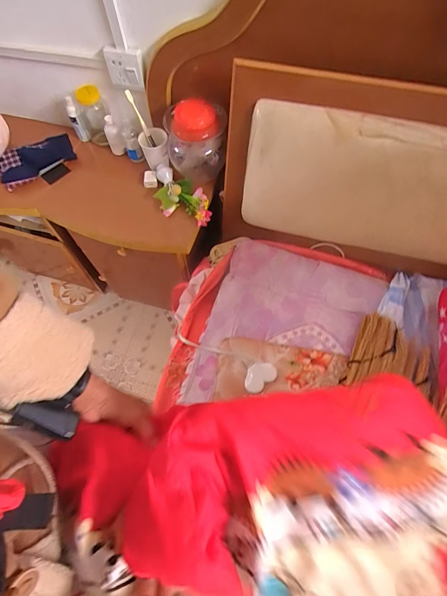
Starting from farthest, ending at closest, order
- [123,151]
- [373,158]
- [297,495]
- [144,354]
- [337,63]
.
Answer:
[144,354] > [123,151] > [337,63] > [373,158] > [297,495]

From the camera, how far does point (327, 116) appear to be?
636 millimetres

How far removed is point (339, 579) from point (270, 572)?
67 mm

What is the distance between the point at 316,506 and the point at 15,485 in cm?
28.4

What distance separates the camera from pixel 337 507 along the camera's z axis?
1.022 ft

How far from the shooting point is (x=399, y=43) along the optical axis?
685 millimetres

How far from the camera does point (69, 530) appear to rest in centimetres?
40.8

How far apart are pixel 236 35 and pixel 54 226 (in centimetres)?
65.7

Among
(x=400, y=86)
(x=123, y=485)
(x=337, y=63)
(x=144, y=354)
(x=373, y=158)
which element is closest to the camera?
(x=123, y=485)

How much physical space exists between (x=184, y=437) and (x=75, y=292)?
1113 mm

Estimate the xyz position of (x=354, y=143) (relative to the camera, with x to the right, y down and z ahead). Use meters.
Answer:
(0.256, -0.303, 0.649)

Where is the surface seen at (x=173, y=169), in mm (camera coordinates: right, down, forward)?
(-129, -329, 851)

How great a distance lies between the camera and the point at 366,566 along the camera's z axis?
30.3 cm

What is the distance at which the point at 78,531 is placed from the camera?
0.387 m

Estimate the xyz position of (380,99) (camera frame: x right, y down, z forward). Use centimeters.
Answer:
(28.1, -35.5, 59.2)

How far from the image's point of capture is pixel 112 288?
1.284 meters

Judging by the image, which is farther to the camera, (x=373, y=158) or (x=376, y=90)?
(x=373, y=158)

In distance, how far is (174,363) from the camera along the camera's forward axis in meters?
0.795

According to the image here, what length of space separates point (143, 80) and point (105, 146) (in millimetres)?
206

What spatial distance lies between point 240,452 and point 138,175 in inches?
29.33

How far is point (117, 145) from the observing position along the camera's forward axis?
84.5cm

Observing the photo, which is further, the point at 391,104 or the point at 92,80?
the point at 92,80
